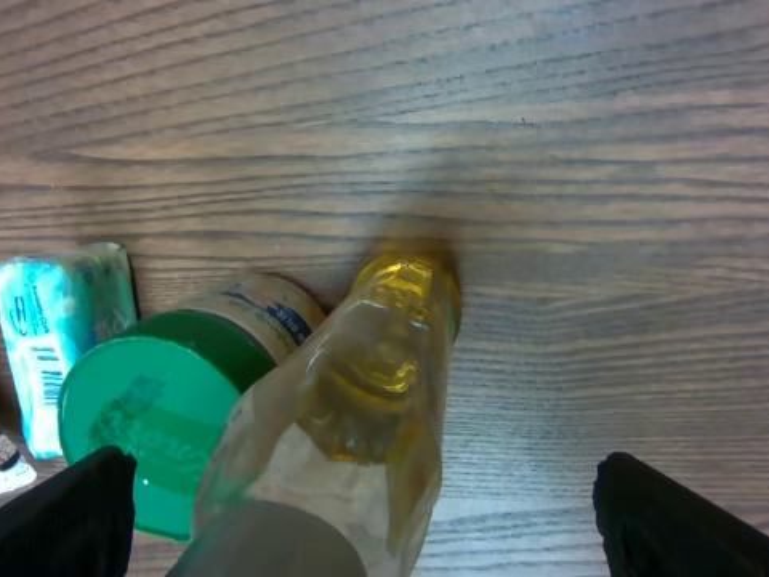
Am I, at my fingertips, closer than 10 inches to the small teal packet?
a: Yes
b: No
a
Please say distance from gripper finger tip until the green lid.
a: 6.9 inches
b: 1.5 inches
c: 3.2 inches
c
